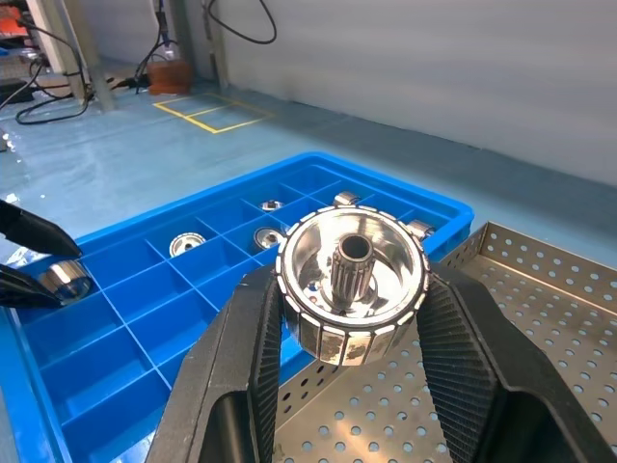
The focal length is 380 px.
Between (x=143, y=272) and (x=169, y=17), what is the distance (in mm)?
954

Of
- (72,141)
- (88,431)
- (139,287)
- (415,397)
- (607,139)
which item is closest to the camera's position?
(88,431)

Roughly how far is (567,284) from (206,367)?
0.384 metres

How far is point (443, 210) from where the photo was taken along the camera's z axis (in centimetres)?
36.6

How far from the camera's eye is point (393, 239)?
3.62 inches

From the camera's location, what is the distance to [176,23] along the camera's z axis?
100.3 cm

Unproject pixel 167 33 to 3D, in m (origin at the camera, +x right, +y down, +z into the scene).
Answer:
(-0.371, -0.550, 1.042)

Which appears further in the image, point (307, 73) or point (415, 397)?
point (307, 73)

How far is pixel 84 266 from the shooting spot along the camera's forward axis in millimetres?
324

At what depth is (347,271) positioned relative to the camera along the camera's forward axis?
81mm

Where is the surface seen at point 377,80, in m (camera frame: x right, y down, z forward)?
(0.149, -0.297, 0.741)

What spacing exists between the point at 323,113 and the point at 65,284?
670 mm

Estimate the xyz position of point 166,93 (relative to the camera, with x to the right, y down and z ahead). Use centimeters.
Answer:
(-35.8, -36.8, 100.2)

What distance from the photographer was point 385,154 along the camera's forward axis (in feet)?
2.094

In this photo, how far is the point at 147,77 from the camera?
1.017 m

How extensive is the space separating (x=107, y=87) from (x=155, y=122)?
17.7cm

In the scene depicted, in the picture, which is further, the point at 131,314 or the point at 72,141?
the point at 72,141

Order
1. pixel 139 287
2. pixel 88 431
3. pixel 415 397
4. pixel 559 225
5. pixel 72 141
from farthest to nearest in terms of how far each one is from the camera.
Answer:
pixel 72 141
pixel 559 225
pixel 139 287
pixel 415 397
pixel 88 431

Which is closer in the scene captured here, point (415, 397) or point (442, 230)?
point (415, 397)

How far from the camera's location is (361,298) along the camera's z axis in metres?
0.086

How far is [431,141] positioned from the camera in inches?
26.60

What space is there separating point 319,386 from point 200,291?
0.117 metres

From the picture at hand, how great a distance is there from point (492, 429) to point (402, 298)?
30 millimetres
